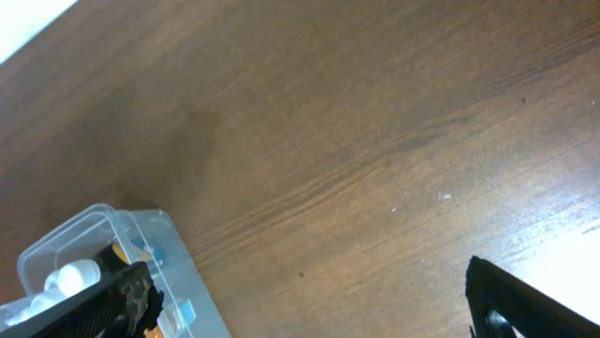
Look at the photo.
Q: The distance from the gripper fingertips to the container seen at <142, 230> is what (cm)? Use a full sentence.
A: The gap from the gripper tips to the container seen at <142, 230> is around 28.5 cm.
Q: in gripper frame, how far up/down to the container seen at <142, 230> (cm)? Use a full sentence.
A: The TCP, moving up or down in the gripper's own frame to center on the container seen at <142, 230>, needs to go 12.5 cm down.
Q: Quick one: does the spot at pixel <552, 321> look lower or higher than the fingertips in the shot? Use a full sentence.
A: The spot at pixel <552, 321> is lower in the shot.
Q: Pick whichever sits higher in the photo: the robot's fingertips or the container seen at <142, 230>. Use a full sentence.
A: The container seen at <142, 230> is higher in the photo.
